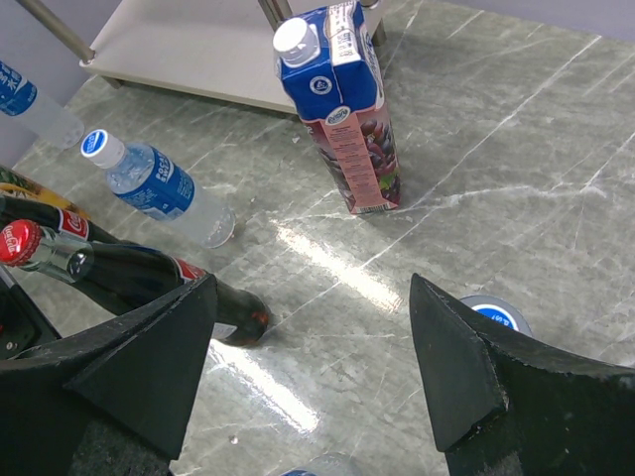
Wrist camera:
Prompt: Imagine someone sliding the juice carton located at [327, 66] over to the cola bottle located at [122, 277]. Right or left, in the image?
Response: left

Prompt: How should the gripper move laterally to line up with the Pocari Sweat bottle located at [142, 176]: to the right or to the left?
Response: left

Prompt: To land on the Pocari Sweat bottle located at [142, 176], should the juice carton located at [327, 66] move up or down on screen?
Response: down

